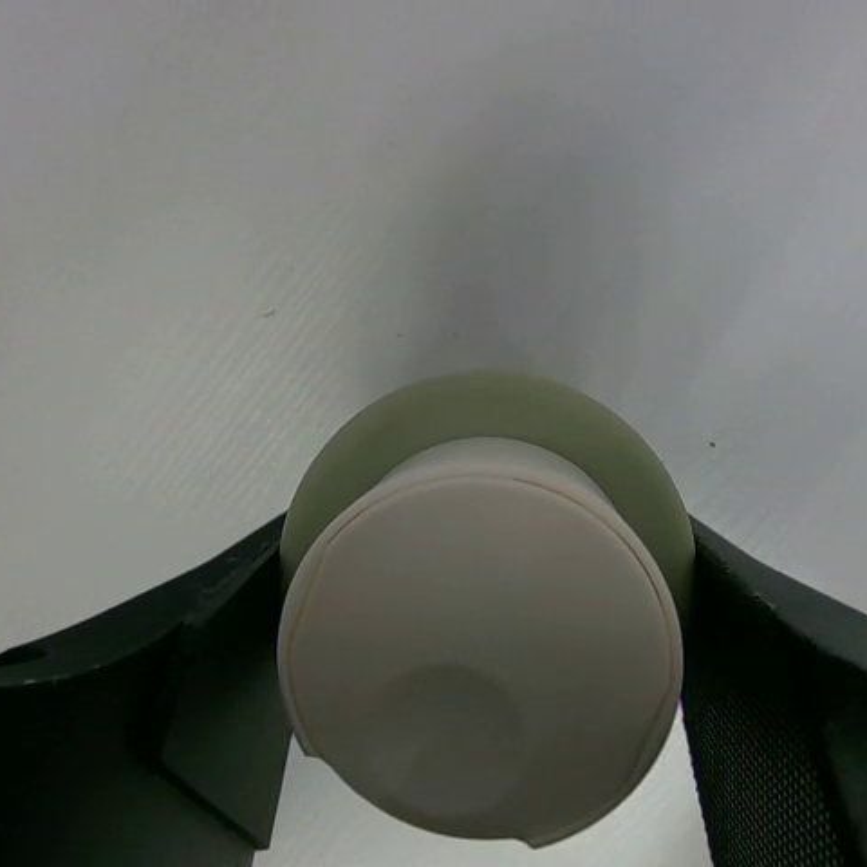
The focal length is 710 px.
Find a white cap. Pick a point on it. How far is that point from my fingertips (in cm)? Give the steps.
Where the fingertips would meet: at (483, 525), depth ≈ 14.9 cm
White cap: at (479, 649), depth ≈ 8.1 cm
Ahead = object depth − fingertip depth = 8.1 − 14.9 = -6.8 cm
Right of the fingertips ≈ -0.1 cm
Down from the fingertips ≈ 0.5 cm
Total distance = √(ahead² + right² + down²) = √((-6.8)² + (-0.1)² + 0.5²) = 6.8 cm
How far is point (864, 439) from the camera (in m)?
0.231
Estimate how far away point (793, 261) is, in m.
0.225
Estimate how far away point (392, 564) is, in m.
0.081
